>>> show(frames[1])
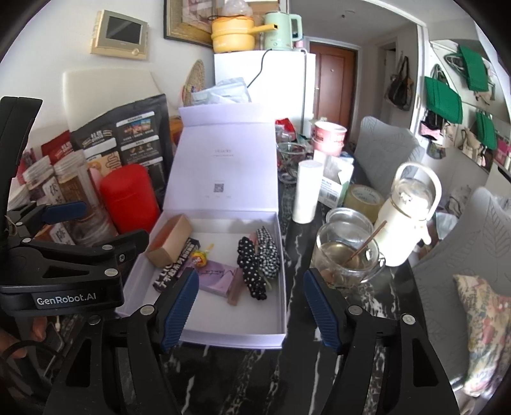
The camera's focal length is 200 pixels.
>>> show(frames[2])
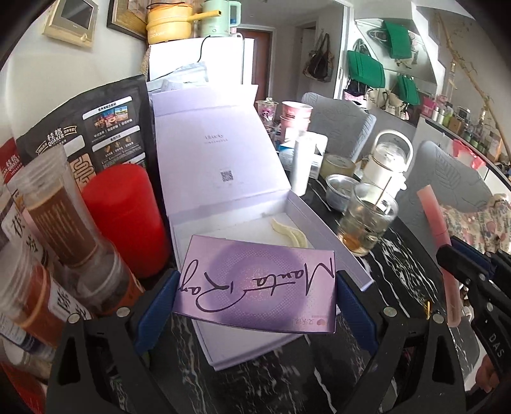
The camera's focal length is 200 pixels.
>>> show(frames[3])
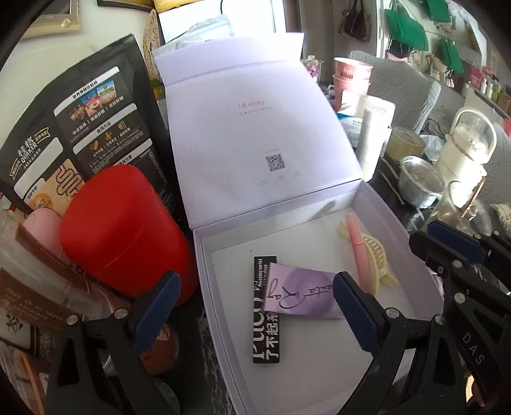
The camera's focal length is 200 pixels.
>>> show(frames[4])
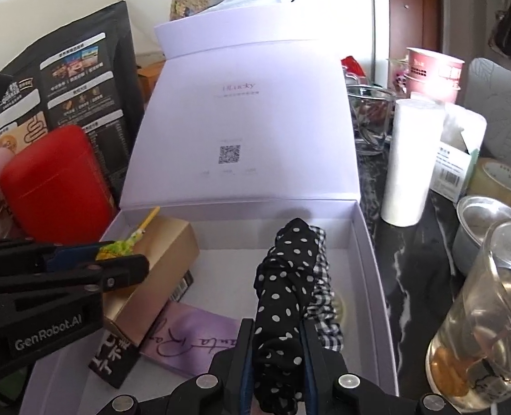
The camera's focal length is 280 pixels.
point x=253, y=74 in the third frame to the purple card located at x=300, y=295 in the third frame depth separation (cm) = 7.1
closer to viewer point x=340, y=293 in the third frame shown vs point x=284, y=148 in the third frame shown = point x=340, y=293 in the third frame shown
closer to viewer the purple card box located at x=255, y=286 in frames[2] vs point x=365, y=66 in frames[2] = purple card box located at x=255, y=286 in frames[2]
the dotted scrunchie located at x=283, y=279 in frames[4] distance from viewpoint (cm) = 12.3
